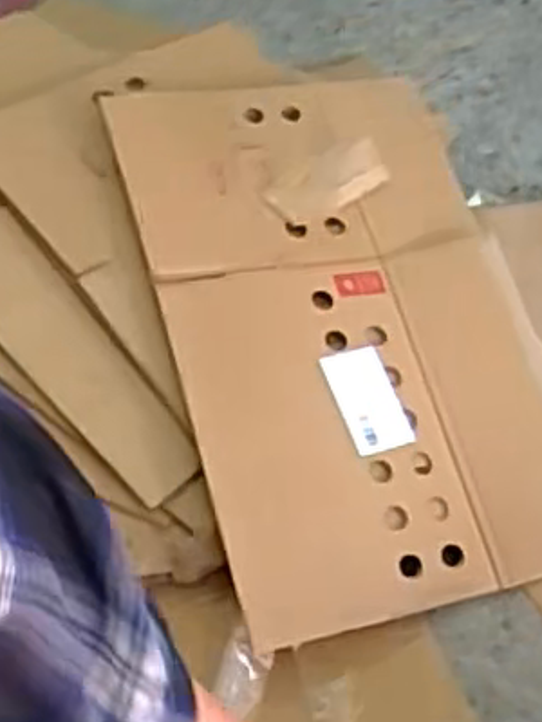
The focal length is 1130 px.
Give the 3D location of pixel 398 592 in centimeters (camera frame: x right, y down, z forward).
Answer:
(14.0, 25.4, 124.0)

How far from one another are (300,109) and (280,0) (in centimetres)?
57.5

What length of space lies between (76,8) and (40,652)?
5.069 feet

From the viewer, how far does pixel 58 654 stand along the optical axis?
0.382 m

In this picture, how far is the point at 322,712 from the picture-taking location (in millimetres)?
1229

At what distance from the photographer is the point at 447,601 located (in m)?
1.251

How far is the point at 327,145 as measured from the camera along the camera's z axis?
1457 mm

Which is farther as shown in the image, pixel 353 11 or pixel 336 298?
pixel 353 11

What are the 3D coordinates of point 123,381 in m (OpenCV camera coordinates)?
(-0.169, 0.024, 1.329)

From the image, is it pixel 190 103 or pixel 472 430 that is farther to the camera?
pixel 190 103

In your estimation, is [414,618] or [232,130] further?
[232,130]

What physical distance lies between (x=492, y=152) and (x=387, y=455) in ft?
2.025

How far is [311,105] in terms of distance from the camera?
1.492 m

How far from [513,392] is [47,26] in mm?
879

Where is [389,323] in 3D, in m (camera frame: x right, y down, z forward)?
(0.143, -0.045, 1.360)

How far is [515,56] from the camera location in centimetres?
178.9

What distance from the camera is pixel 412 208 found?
1.422 metres

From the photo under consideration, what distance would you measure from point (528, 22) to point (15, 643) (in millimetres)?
1672

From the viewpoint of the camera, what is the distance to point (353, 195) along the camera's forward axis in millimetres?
1434

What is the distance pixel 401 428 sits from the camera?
131.7cm

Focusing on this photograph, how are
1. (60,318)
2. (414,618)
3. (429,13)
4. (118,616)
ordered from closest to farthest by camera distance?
(118,616) → (414,618) → (60,318) → (429,13)

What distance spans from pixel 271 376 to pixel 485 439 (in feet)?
0.860

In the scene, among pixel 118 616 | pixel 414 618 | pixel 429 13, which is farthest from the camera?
pixel 429 13
